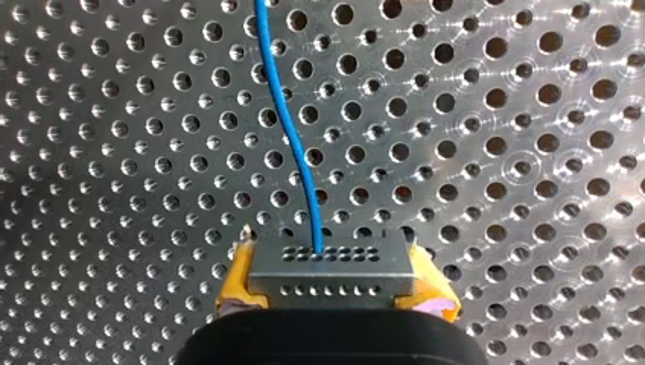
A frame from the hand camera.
The distance from the camera to point (3, 73) is 0.239 m.
In this image, the depth of the connector @ (330, 265) is roughly 0.115 m.
The camera sees point (218, 203) at a depth of 0.234 m.
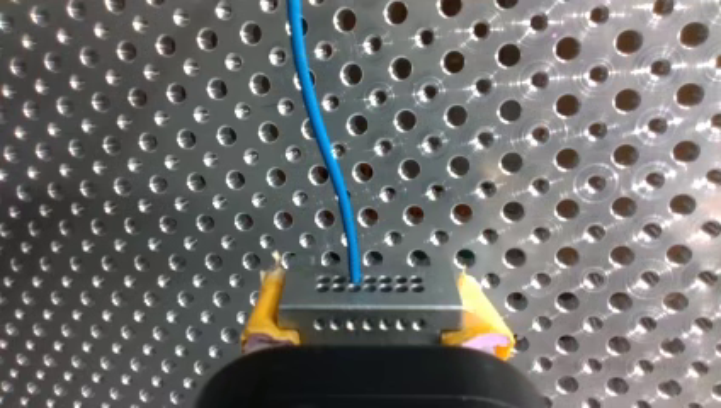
The distance from the camera to the perforated metal desk @ (579, 170) is 0.196 m.
In this image, the depth of point (85, 24) is roughly 0.225 m.
The camera sees point (482, 388) at a depth of 0.077 m.
